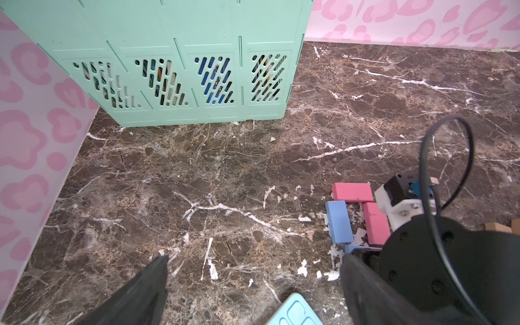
> Edge to edge, how wide is the blue block at (340,228)?
(a) 1.6 centimetres
(b) 0.4 centimetres
(c) 0.8 centimetres
(d) 3.4 centimetres
d
> What depth would a depth sensor at the camera report for the blue block at (340,228)?
(a) 17.0 centimetres
(b) 46.9 centimetres
(c) 77.8 centimetres
(d) 28.2 centimetres
d
